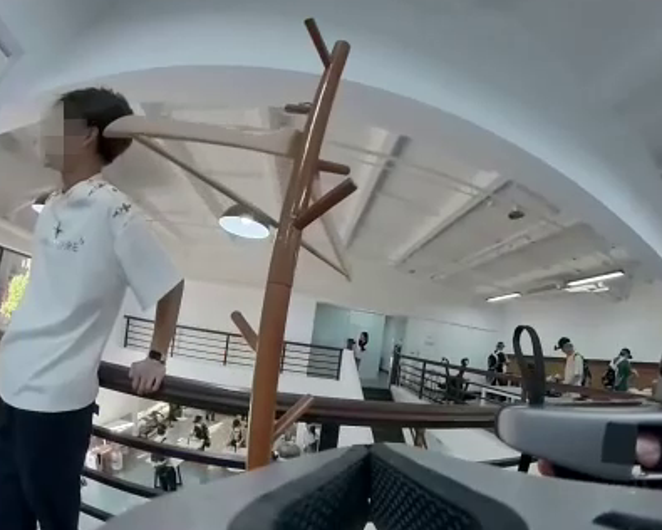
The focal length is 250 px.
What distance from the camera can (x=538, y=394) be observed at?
9.6cm

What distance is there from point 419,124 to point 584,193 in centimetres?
100.8

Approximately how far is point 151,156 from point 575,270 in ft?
25.201

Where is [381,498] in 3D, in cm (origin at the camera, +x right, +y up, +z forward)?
(1.8, -9.2, 7.2)

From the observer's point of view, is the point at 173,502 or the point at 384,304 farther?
the point at 384,304

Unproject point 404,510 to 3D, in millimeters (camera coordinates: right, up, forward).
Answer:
(24, -84, 59)

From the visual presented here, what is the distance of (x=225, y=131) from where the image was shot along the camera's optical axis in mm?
292

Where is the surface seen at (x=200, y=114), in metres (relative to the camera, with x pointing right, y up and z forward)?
(-1.564, 1.835, 2.818)

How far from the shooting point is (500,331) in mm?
5121

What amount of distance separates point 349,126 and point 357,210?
5.924 feet

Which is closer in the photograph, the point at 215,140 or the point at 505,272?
the point at 215,140

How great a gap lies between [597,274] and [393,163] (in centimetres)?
439.2

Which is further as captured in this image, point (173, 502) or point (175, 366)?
point (175, 366)

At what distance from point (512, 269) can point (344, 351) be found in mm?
4265

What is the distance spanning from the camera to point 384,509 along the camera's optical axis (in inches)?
2.72

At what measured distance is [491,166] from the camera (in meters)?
1.144

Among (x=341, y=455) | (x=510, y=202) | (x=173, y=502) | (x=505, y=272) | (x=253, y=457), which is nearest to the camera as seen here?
(x=173, y=502)

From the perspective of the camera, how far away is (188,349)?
564.1 cm

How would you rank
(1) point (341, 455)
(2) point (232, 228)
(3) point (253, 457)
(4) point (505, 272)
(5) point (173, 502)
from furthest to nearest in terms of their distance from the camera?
(4) point (505, 272) → (2) point (232, 228) → (3) point (253, 457) → (1) point (341, 455) → (5) point (173, 502)

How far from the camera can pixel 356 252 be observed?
20.019 feet

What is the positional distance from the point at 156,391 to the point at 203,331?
585.3 centimetres

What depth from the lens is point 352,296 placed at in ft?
19.711

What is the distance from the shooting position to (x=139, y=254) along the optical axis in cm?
63.4
